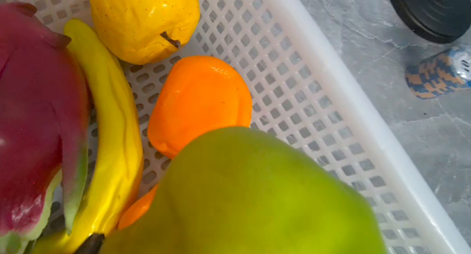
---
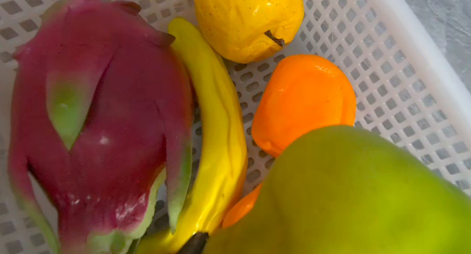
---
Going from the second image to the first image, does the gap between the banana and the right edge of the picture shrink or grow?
Grow.
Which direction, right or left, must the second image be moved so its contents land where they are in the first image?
Left.
